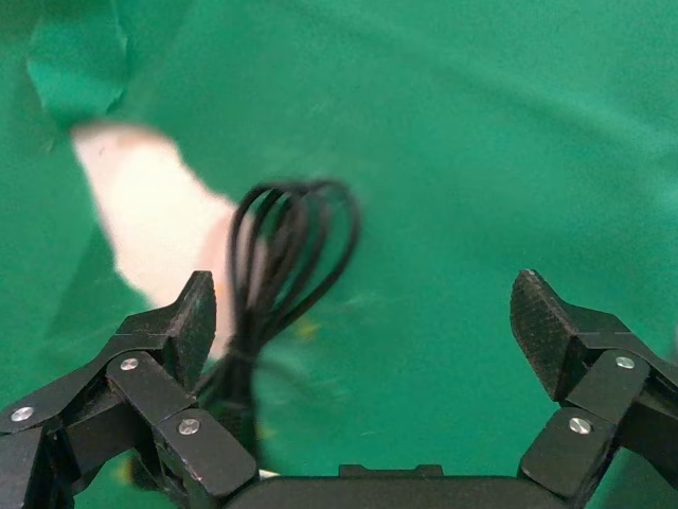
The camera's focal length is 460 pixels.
(1) depth of point (374, 263)
Solution: ~278 millimetres.
(2) closest to cam between point (534, 320) and point (498, 282)?
Solution: Point (534, 320).
(3) Estimate the distance from the camera to point (107, 212).
Solution: ~294 millimetres.
(4) Is point (184, 173) less than 130 millimetres from the camera?
Solution: No.
(5) Depth estimate for point (25, 157), please.
Solution: ~303 millimetres.
